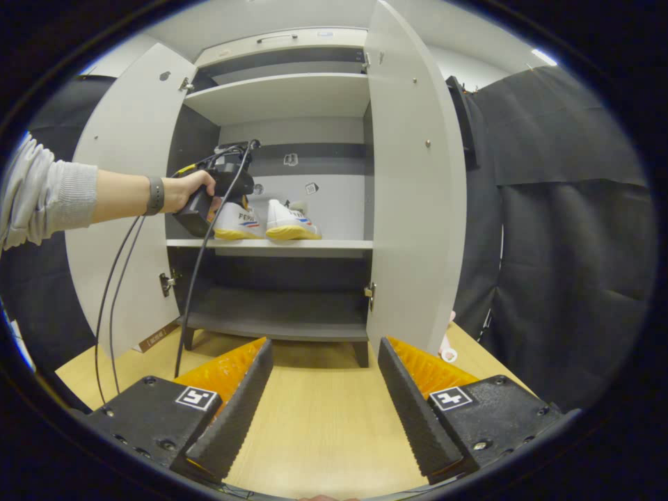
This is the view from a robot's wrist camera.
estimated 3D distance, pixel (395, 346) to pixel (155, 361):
59 centimeters.
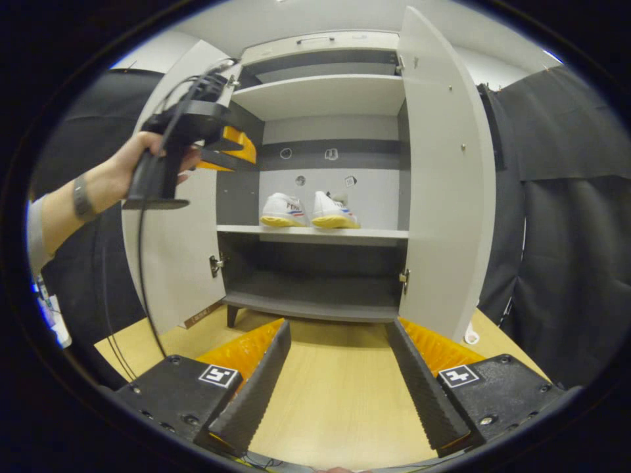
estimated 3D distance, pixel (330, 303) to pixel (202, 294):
31 centimeters.
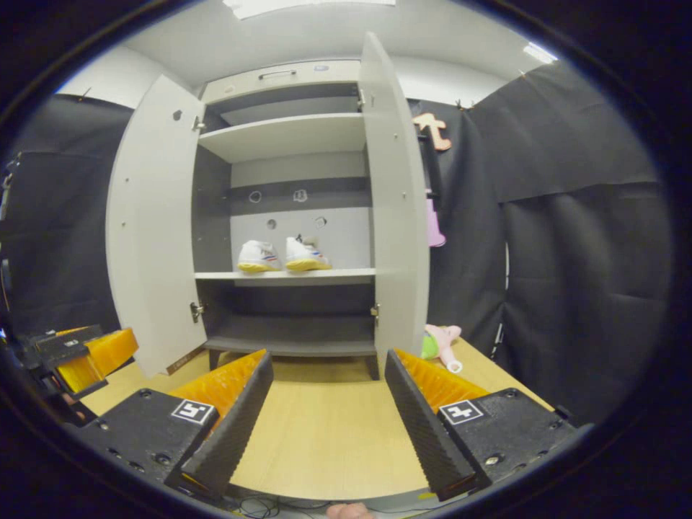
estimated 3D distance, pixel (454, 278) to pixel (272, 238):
85 centimeters.
